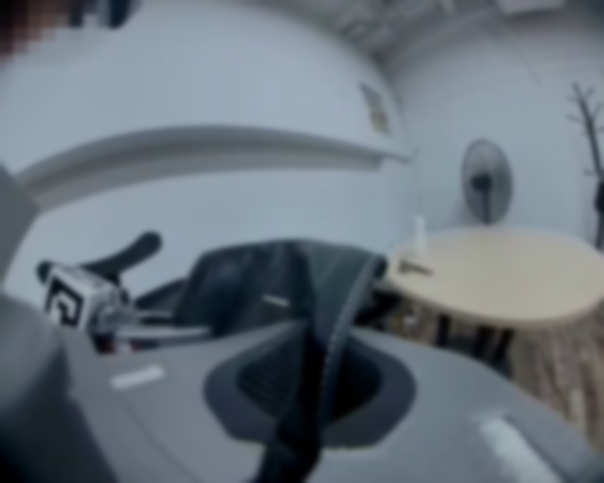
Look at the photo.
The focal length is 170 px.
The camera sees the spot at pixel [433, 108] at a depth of 1.248 m.
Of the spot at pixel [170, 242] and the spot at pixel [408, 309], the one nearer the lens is the spot at pixel [170, 242].
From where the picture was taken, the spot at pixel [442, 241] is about 0.699 m away.
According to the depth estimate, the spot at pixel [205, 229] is 0.716 m from the camera.
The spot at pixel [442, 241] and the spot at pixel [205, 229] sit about 1.171 m from each other.
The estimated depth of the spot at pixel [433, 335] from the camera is 0.902 m.
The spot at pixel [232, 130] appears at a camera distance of 0.647 m.
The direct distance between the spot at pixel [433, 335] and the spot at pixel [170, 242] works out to 1.679 m.
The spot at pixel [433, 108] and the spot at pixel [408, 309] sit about 2.155 m from each other.
